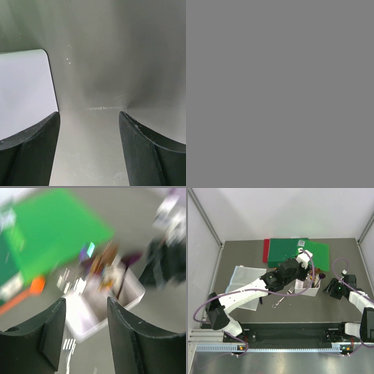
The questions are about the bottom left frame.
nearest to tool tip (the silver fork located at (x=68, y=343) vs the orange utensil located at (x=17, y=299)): the silver fork
